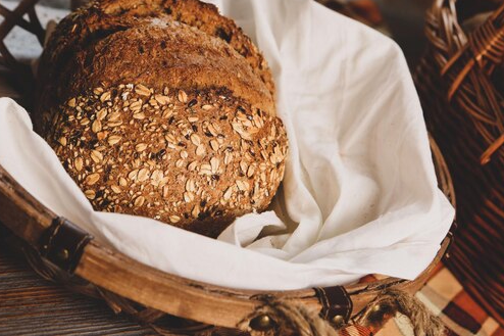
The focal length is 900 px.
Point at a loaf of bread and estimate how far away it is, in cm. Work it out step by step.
Location: (162, 110)
Opposite edges: (58, 25), (270, 200)
Apparent span = sqrt((270 - 58)^2 + (200 - 25)^2) = 275 px
Actual span: about 20.4 cm
Distance = focal length * actual span / apparent span = 900 * 20.4 / 275 = 66.8 cm
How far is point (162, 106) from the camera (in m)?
0.66
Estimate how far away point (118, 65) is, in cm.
66.5
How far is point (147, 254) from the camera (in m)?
0.58
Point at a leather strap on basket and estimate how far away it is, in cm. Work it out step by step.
Location: (63, 243)
Opposite edges: (60, 217), (66, 271)
Apparent span = sqrt((66 - 60)^2 + (271 - 217)^2) = 54 px
Actual span: about 3.3 cm
Distance = focal length * actual span / apparent span = 900 * 3.3 / 54 = 55.0 cm
